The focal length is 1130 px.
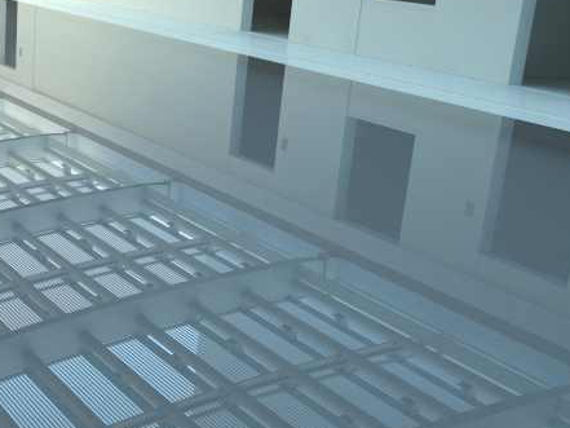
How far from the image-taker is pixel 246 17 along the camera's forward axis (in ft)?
72.8

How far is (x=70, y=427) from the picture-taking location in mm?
3476

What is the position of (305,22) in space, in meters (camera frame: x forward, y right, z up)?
(20.27, 0.32, 3.25)

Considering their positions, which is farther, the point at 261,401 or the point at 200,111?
the point at 200,111

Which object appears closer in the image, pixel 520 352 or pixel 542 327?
pixel 520 352

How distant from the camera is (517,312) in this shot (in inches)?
209

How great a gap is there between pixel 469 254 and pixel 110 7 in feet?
69.9

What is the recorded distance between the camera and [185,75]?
46.0 feet

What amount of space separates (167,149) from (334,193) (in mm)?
1657

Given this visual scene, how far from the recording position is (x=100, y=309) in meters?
4.69

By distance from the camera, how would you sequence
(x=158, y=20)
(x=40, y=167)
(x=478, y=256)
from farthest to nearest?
(x=158, y=20)
(x=40, y=167)
(x=478, y=256)

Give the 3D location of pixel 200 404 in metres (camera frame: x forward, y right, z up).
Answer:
(3.79, -0.28, -0.64)

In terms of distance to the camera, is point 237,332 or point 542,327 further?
point 542,327

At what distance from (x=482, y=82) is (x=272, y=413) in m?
13.0

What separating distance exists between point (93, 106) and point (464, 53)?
7.62m

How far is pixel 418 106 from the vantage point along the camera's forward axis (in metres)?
13.0

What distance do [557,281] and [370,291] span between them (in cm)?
114

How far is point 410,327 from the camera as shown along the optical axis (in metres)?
4.91

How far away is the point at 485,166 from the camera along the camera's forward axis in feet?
30.9

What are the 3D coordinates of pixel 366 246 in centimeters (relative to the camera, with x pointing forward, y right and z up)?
(629, 44, -18)

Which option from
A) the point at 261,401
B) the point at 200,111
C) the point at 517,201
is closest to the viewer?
the point at 261,401

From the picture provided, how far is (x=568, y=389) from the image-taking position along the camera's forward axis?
435 cm

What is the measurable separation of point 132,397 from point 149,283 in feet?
4.60
